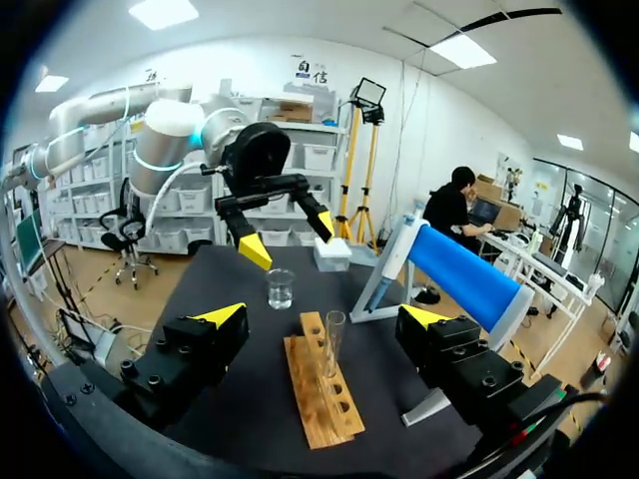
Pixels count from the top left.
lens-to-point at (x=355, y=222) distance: 2.57 m.
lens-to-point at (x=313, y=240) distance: 2.12 m.
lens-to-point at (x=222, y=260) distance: 0.66 m.
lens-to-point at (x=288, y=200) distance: 2.04 m.
